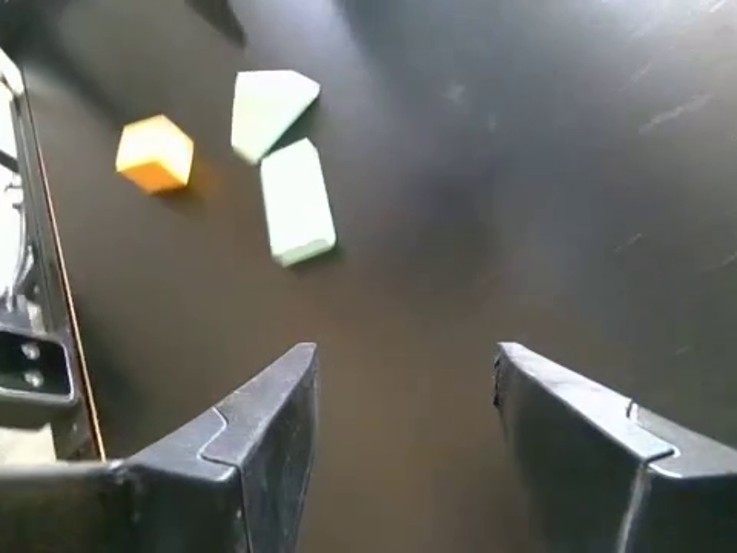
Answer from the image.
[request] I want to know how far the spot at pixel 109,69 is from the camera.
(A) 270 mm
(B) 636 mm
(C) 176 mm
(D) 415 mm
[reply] D
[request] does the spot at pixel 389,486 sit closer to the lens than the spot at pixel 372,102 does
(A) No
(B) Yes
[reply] B
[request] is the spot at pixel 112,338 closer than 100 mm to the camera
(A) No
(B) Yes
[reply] A
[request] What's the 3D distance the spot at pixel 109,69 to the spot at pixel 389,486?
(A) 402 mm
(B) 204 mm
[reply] A
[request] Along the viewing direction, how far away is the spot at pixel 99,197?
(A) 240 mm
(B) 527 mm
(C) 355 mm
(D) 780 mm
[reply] C
